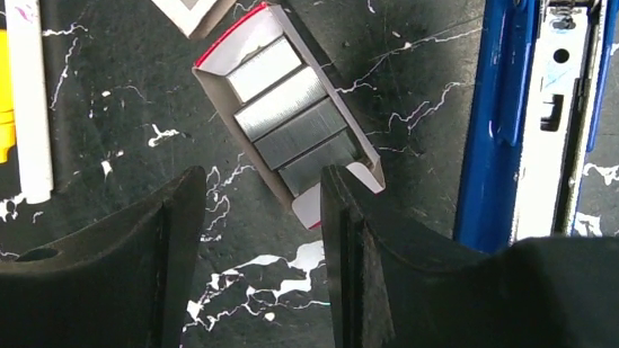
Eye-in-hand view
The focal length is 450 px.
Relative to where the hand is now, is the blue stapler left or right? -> My answer: right.
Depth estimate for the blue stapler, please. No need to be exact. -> Looks like 12 centimetres.
